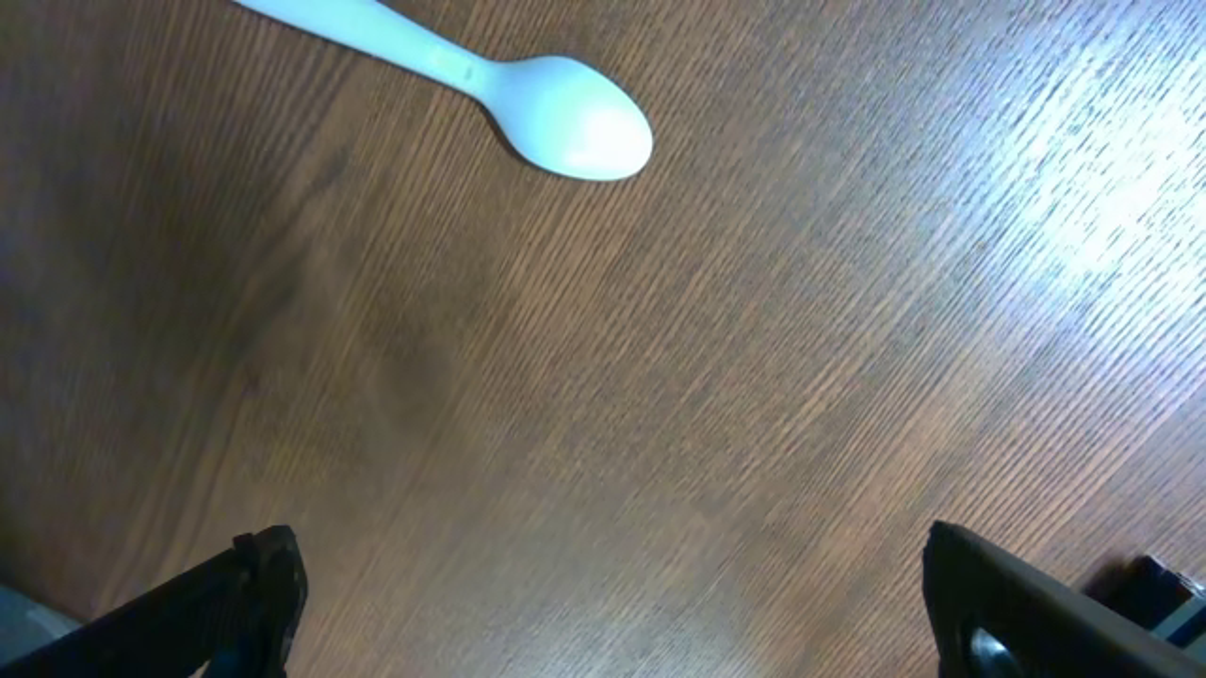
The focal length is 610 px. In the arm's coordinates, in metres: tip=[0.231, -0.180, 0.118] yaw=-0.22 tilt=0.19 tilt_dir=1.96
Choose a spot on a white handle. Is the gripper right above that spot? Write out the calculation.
White handle: pixel (458, 64)
Where the gripper would land: (639, 339)
Error right in the image: about -0.059 m
Error up in the image: about 0.090 m
Image right, in the arm's axes = (cos(yaw), sin(yaw)) = (cos(-0.22), sin(-0.22)) = (0.976, -0.218)
Image up, in the arm's axes = (-sin(yaw), cos(yaw)) = (0.218, 0.976)
Move = error right * image right + error up * image up = -0.059 * (0.976, -0.218) + 0.090 * (0.218, 0.976) = (-0.038, 0.101) m
Target = tip + move = (0.231, -0.180) + (-0.038, 0.101) = (0.193, -0.079) m
Distance to move = sqrt((-0.038)^2 + 0.101^2) = 0.108 m
Lined up (within 0.02 m)? 0.108 >= 0.02, so no
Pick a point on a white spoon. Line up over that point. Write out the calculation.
White spoon: pixel (571, 121)
Where the gripper would land: (639, 339)
Error right in the image: about -0.021 m
Error up in the image: about 0.073 m
Image right, in the arm's axes = (cos(yaw), sin(yaw)) = (cos(-0.22), sin(-0.22)) = (0.976, -0.218)
Image up, in the arm's axes = (-sin(yaw), cos(yaw)) = (0.218, 0.976)
Move = error right * image right + error up * image up = -0.021 * (0.976, -0.218) + 0.073 * (0.218, 0.976) = (-0.005, 0.076) m
Target = tip + move = (0.231, -0.180) + (-0.005, 0.076) = (0.226, -0.104) m
Distance to move = sqrt((-0.005)^2 + 0.076^2) = 0.076 m
Lined up before moving (within 0.02 m)? 0.076 >= 0.02, so no
